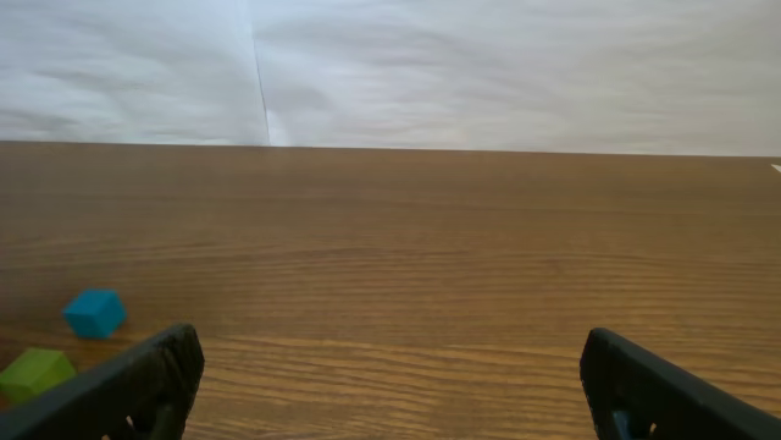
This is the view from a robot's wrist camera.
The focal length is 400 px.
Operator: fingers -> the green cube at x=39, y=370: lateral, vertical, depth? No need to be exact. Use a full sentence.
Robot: I'd say 229 millimetres to the left, 132 millimetres down and 105 millimetres forward.
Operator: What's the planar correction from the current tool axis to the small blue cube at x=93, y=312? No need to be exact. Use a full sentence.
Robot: Move the gripper 232 millimetres to the left and 131 millimetres down.
